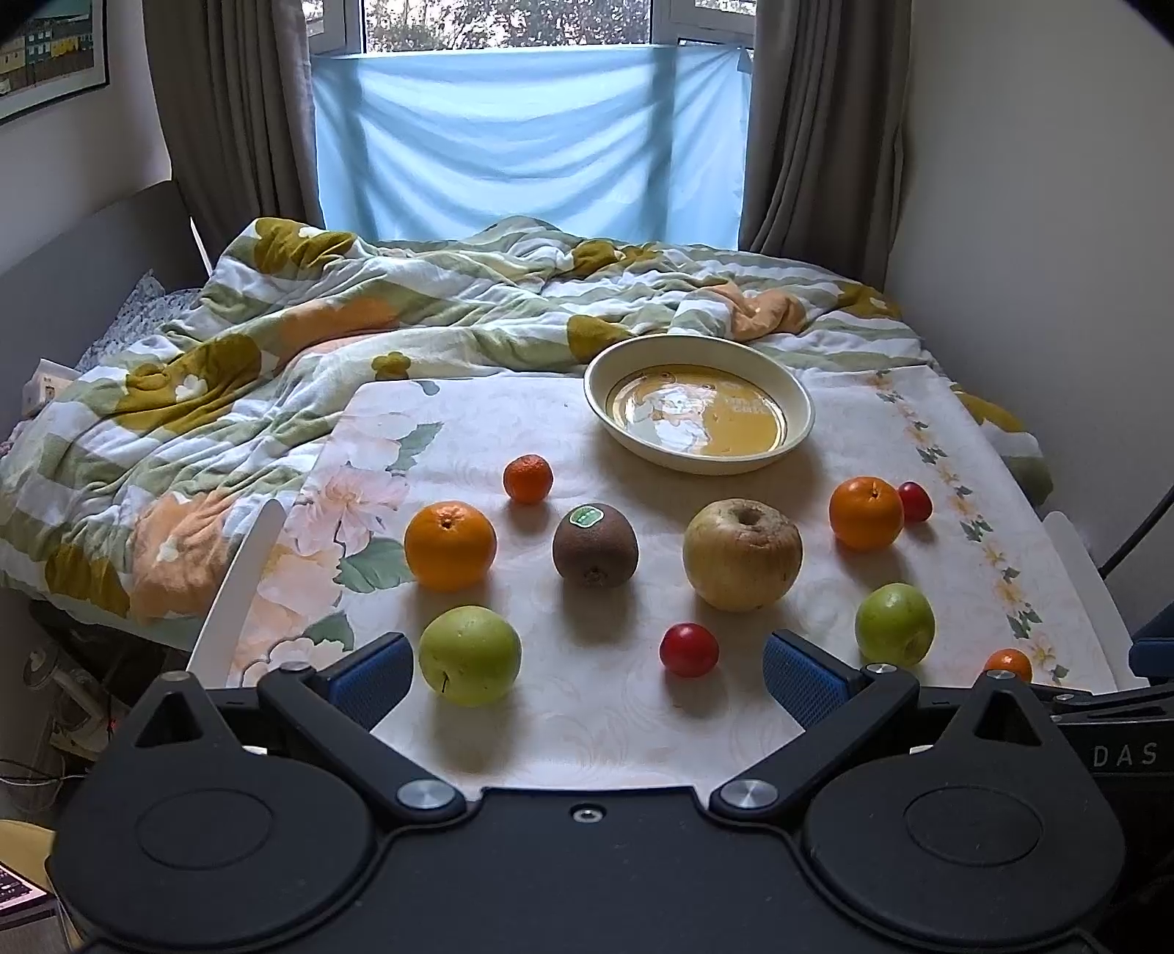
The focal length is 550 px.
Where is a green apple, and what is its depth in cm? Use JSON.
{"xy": [470, 655], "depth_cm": 25.9}
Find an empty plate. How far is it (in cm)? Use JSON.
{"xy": [699, 413], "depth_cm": 46.9}
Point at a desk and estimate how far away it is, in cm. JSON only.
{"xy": [632, 726], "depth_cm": 27.6}
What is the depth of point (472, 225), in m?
1.484
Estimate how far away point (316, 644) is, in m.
0.305
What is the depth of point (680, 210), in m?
1.482
